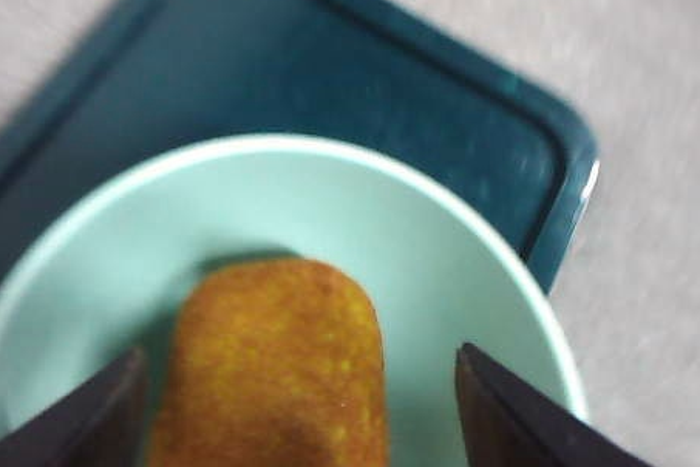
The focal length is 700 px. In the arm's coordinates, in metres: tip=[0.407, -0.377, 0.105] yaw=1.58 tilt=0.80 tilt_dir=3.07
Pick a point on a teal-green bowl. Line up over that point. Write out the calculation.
Teal-green bowl: pixel (105, 277)
Spot straight below the gripper: (299, 394)
Gap right in the picture ≈ -0.046 m
Gap up in the picture ≈ 0.029 m
Picture right, in the arm's axes = (cos(yaw), sin(yaw)) = (cos(1.58), sin(1.58)) = (-0.009, 1.000)
Picture up, in the arm's axes = (-sin(yaw), cos(yaw)) = (-1.000, -0.009)
Move = gap right * picture right + gap up * picture up = -0.046 * (-0.009, 1.000) + 0.029 * (-1.000, -0.009) = (-0.029, -0.046) m
Goal = tip + move = (0.407, -0.377) + (-0.029, -0.046) = (0.378, -0.423) m
Length of the move = sqrt((-0.029)^2 + (-0.046)^2) = 0.054 m
Lined up already (within 0.02 m)? 0.054 >= 0.02, so no
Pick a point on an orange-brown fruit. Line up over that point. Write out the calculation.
Orange-brown fruit: pixel (271, 409)
Spot straight below the gripper: (299, 394)
Gap right in the picture ≈ -0.006 m
Gap up in the picture ≈ -0.003 m
Picture right, in the arm's axes = (cos(yaw), sin(yaw)) = (cos(1.58), sin(1.58)) = (-0.009, 1.000)
Picture up, in the arm's axes = (-sin(yaw), cos(yaw)) = (-1.000, -0.009)
Move = gap right * picture right + gap up * picture up = -0.006 * (-0.009, 1.000) + (-0.003) * (-1.000, -0.009) = (0.003, -0.006) m
Goal = tip + move = (0.407, -0.377) + (0.003, -0.006) = (0.410, -0.383) m
Length of the move = sqrt(0.003^2 + (-0.006)^2) = 0.007 m
Lined up already (within 0.02 m)? 0.007 < 0.02, so yes
